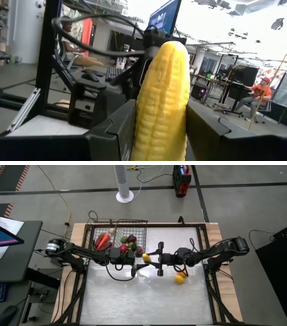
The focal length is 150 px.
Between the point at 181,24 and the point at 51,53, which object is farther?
the point at 181,24

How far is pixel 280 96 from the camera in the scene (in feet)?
14.984

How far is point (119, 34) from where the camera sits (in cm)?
508.2

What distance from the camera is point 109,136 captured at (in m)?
0.056

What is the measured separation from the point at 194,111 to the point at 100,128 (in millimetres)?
52

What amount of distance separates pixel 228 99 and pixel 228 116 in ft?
2.661

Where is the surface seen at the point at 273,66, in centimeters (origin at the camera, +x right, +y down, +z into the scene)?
(399.6, -47.4, 448.0)

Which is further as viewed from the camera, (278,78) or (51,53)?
(278,78)

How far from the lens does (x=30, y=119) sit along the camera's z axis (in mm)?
513

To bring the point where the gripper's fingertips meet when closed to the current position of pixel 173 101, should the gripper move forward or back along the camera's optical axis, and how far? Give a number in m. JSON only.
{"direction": "back", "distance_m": 0.019}

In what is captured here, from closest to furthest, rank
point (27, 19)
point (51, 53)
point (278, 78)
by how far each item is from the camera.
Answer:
point (51, 53), point (27, 19), point (278, 78)

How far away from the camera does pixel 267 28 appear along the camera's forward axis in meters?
4.220

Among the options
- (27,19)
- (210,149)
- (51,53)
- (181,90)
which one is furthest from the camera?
(27,19)

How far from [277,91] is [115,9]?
613.0 centimetres

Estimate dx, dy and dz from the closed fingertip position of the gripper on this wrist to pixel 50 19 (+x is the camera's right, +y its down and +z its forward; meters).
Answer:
(-0.325, -0.224, 0.369)

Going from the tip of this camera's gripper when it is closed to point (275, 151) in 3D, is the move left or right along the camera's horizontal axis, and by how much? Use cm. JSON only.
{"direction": "right", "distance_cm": 2.3}

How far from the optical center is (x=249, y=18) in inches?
172.58

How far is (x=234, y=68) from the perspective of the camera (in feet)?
13.909

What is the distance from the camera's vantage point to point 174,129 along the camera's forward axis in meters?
0.089

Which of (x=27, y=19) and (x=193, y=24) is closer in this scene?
(x=27, y=19)

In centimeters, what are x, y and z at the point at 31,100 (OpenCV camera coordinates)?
(-39.9, 6.8, 50.3)

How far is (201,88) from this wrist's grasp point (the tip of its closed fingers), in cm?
493.0

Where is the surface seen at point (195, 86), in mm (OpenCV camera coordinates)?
(1673, 152, 4836)

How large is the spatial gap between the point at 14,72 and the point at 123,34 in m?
3.212

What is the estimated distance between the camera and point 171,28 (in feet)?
2.587

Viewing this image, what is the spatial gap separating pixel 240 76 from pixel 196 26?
212.4 cm

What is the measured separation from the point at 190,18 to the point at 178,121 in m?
5.292
